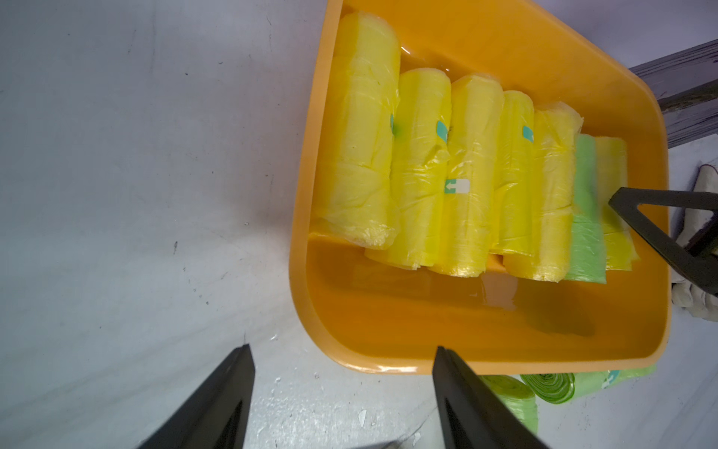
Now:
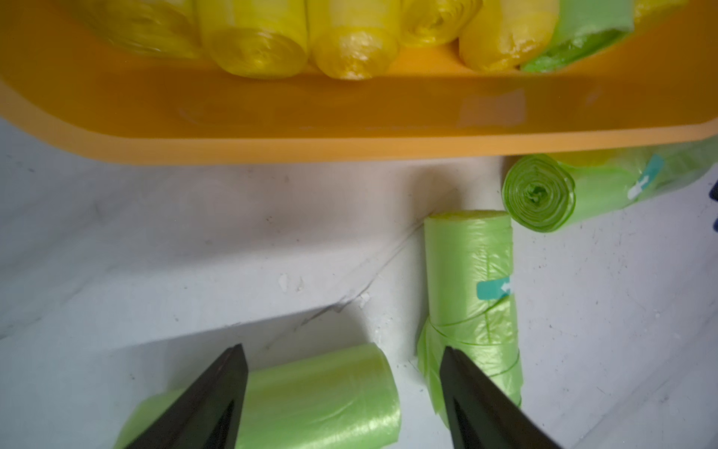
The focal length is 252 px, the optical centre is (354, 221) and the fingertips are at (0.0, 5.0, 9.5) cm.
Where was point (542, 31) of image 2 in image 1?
[559, 277]
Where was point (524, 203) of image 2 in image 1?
[539, 379]
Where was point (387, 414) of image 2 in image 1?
out of view
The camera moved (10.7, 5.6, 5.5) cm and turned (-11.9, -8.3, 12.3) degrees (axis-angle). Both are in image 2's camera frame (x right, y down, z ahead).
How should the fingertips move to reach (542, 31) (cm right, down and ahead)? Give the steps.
Match in image 1: (559, 277)
Lens distortion: small, but non-square pixels can throw off triangulation
Estimated depth ≈ 13.5 cm
Right of the camera ≈ 10.2 cm
Down from the camera ≈ -9.6 cm
Offset = (right, down, depth) - fingertips = (10.2, -9.6, 13.5) - (0.0, 5.0, 9.5) = (10.2, -14.6, 4.0) cm
Would the fingertips close on that exact spot? no
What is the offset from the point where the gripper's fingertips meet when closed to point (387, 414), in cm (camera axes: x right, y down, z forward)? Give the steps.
Match in image 1: out of view, so can't triangulate
Estimated depth ≈ 12.9 cm
Right of the camera ≈ 1.7 cm
Down from the camera ≈ 9.3 cm
Offset = (right, down, depth) - fingertips = (1.7, 9.3, 12.9) - (0.0, 5.0, 9.5) = (1.7, 4.3, 3.4) cm
Would the fingertips close on that exact spot? no
